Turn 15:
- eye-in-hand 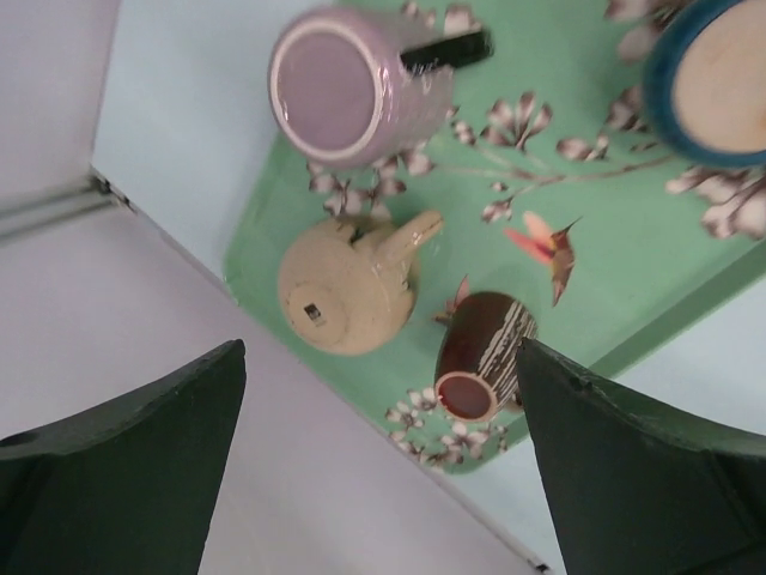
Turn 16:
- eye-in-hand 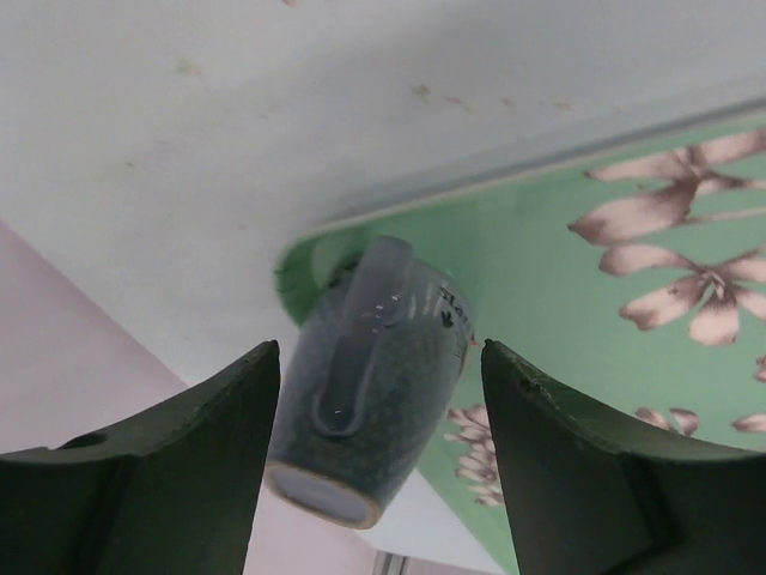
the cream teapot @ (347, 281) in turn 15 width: 97mm
